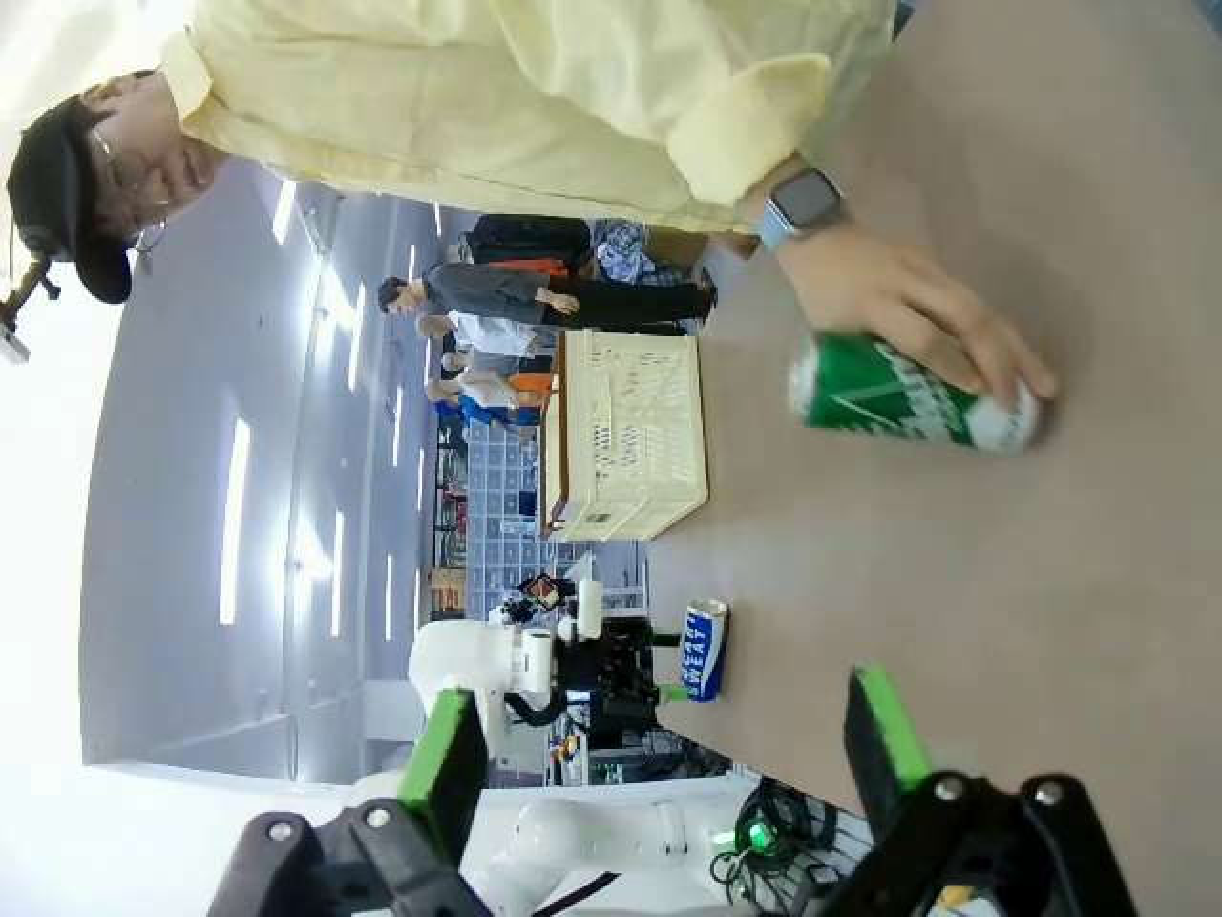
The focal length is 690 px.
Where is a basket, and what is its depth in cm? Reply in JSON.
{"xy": [638, 476], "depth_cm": 91.3}
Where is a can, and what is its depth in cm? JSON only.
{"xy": [850, 381], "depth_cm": 35.5}
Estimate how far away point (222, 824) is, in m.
1.190
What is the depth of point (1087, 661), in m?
0.307
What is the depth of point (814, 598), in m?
0.729
